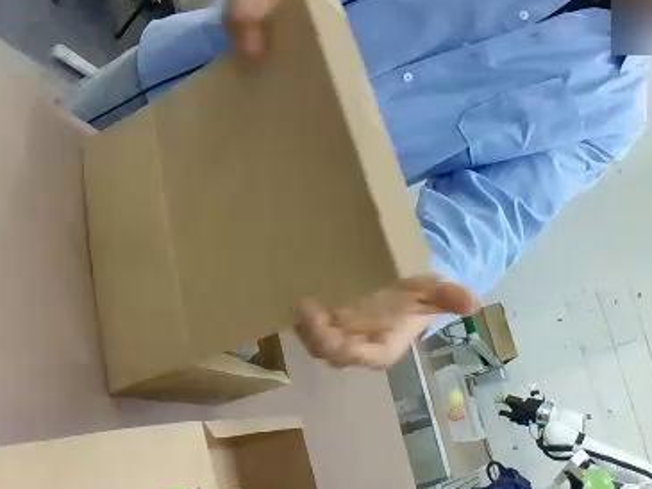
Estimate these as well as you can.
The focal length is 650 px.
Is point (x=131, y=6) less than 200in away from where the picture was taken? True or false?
True.

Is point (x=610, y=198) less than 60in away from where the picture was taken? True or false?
False.

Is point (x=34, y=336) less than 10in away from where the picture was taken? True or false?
False.

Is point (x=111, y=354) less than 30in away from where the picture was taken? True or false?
True.

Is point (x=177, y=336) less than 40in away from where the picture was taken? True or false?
True.

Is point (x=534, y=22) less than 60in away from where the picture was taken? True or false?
True.

